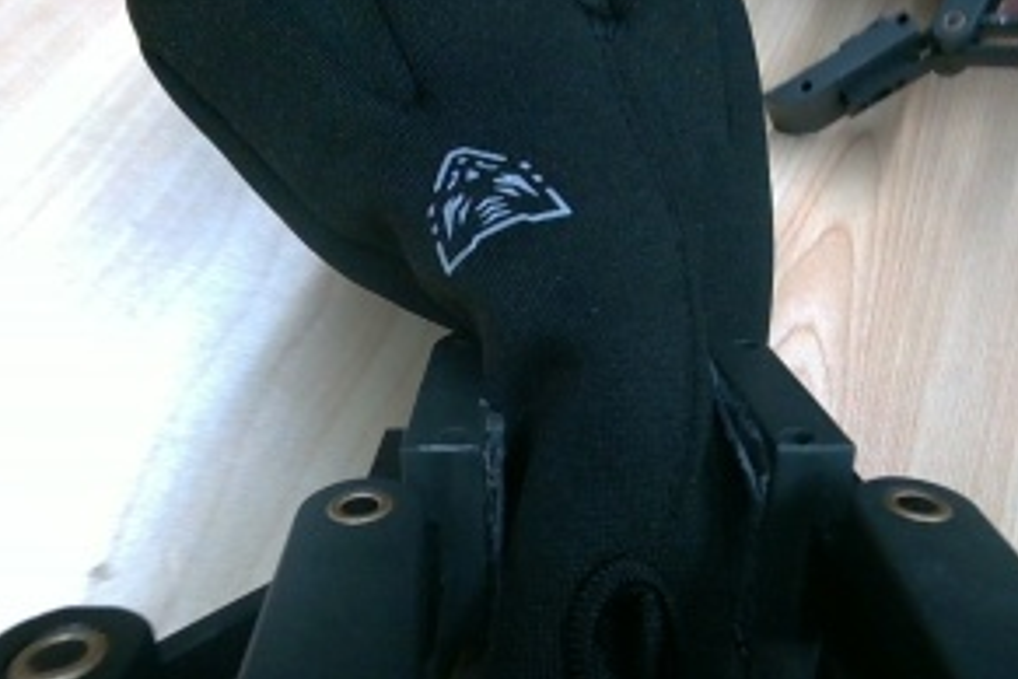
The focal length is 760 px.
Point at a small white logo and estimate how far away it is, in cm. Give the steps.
Pixel: (491, 201)
Edge pixels: (433, 221), (536, 169)
Span in the image = √((536 - 433)² + (221 - 169)²) = 115 px
True span ≈ 1.4 cm
Distance = focal length · true span / span in the image = 760 · 1.4 / 115 = 9.3 cm
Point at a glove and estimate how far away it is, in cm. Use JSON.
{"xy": [589, 243], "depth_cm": 9.2}
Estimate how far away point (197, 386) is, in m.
0.160
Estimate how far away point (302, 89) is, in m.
0.097
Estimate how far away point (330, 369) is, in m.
0.168
